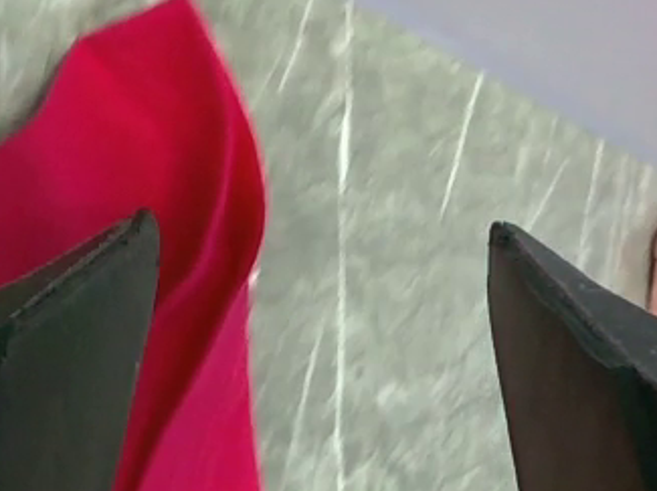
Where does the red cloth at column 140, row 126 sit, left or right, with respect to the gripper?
left
